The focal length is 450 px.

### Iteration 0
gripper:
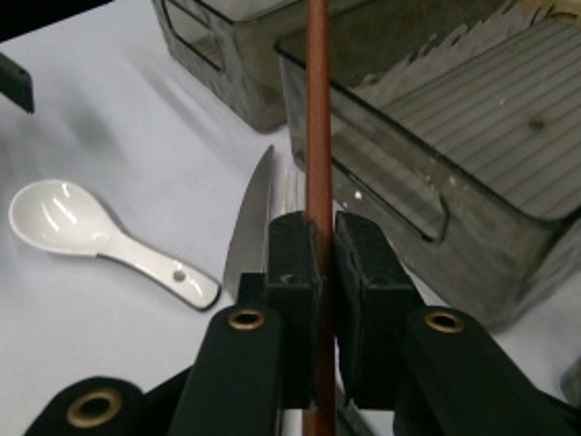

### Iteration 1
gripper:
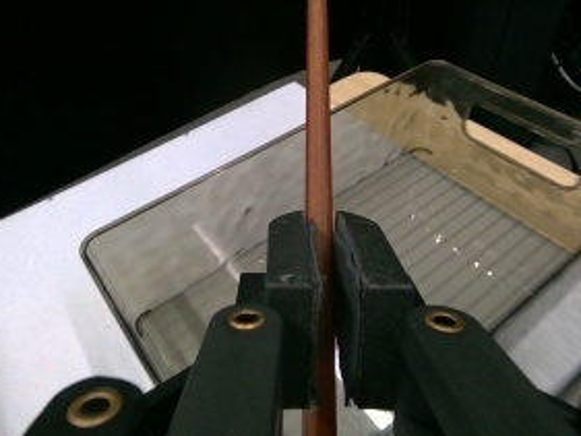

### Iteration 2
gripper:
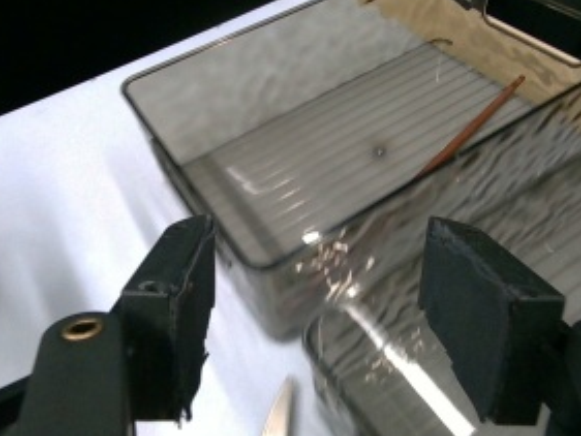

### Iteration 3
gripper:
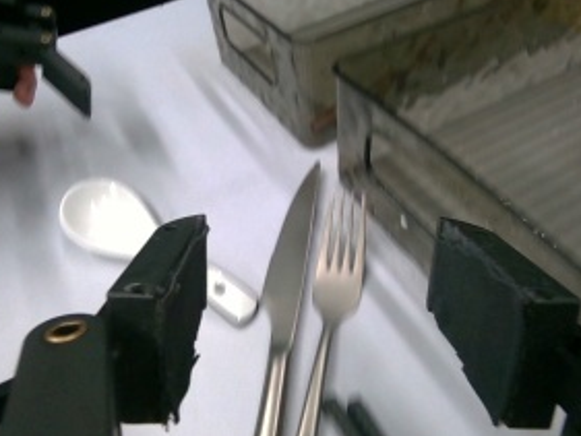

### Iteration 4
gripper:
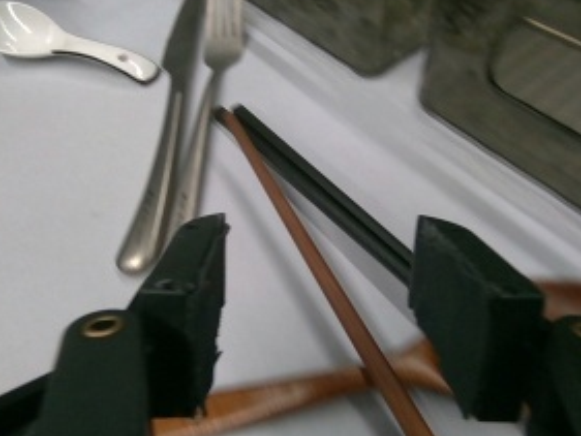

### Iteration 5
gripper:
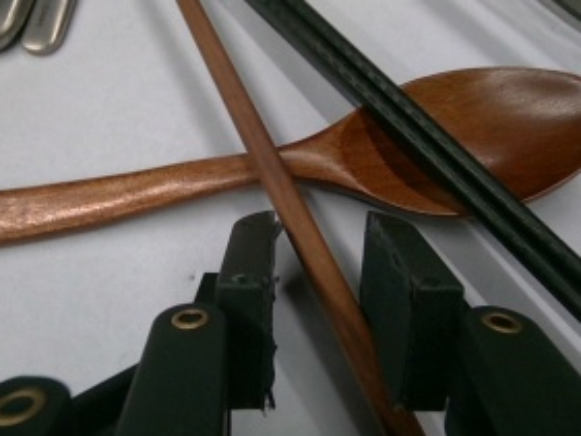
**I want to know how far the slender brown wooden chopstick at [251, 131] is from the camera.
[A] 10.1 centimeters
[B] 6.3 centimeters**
A

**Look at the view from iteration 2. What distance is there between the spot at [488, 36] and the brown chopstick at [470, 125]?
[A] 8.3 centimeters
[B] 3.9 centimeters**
A

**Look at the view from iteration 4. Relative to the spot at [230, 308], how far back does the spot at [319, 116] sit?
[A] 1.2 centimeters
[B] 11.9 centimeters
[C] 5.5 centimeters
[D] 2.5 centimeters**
C

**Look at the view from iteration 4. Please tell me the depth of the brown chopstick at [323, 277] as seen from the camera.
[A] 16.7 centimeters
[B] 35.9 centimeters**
A

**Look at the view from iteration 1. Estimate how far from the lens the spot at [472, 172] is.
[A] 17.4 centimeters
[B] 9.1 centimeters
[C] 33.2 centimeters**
C

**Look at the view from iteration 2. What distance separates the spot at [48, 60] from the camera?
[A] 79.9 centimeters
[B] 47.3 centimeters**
B

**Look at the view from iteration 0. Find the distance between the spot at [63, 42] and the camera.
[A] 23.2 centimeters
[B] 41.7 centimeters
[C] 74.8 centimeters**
B

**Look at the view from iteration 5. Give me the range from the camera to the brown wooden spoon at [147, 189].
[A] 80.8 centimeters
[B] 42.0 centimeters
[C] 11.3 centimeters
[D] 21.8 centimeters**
C

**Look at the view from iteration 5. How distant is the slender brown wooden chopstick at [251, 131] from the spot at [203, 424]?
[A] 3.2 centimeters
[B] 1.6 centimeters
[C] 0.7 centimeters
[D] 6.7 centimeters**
D

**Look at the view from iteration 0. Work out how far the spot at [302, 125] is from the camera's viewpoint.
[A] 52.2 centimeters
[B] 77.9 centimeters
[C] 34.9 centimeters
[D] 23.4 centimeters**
D

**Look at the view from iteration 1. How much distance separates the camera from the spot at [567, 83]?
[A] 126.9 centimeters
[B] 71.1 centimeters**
A

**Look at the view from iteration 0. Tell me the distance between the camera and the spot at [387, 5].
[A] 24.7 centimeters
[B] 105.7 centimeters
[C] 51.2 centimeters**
A

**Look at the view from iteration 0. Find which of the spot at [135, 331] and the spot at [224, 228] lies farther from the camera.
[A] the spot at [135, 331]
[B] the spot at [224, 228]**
B

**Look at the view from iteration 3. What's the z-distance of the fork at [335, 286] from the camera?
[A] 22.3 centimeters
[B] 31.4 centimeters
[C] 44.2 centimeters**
A

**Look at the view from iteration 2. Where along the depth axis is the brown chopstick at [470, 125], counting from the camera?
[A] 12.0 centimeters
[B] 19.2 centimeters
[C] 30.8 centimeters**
C

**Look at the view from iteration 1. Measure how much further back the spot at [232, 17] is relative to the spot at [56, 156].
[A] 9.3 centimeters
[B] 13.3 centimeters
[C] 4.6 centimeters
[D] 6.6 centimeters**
A

